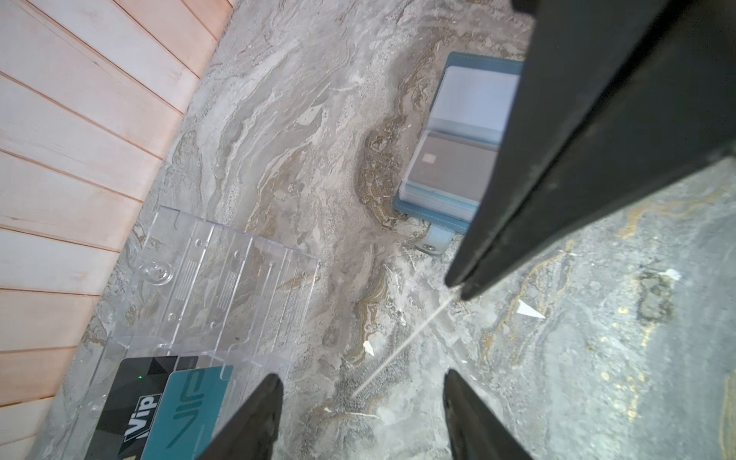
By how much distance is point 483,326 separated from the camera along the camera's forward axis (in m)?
0.206

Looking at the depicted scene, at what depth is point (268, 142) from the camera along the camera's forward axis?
0.323 metres

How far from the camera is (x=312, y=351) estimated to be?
0.244m

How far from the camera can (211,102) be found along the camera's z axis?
37.6cm

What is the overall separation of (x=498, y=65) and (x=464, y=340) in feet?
0.764

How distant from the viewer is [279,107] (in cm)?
33.2

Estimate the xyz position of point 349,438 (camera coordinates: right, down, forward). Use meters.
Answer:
(-0.009, 0.159, 0.218)

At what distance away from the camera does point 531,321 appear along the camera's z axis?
197mm

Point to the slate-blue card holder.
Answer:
(449, 63)

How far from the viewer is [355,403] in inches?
8.75

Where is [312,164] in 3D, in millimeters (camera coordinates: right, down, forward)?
(-55, -78, 295)

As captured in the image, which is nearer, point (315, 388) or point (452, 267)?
point (452, 267)

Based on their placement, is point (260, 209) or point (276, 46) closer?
point (260, 209)

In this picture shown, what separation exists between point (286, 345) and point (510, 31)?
0.368 meters

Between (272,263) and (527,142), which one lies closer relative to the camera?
(527,142)

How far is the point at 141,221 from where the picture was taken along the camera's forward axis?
0.361 meters

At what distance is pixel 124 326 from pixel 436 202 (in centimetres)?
40.3

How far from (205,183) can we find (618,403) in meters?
0.448
